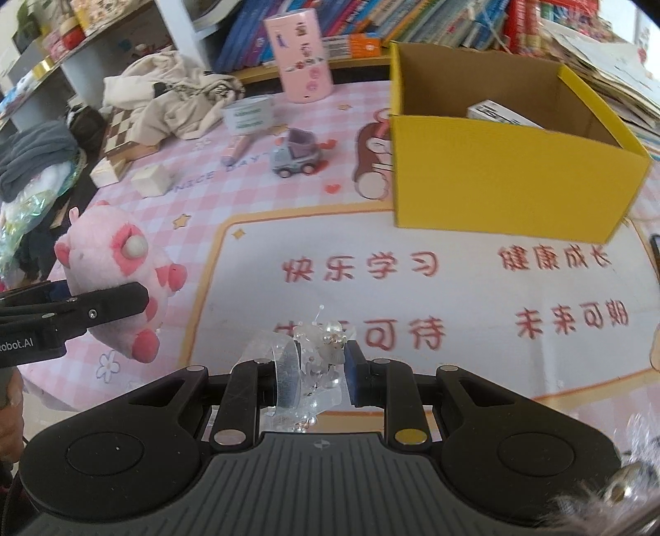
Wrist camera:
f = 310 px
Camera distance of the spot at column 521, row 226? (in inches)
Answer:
9.4 in
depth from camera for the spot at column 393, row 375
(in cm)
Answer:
8.7 cm
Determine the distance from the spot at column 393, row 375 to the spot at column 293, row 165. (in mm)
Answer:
307 mm
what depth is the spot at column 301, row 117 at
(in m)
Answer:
0.441 m
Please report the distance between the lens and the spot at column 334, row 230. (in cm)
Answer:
29.8 cm
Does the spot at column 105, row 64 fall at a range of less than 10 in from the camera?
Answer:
nope
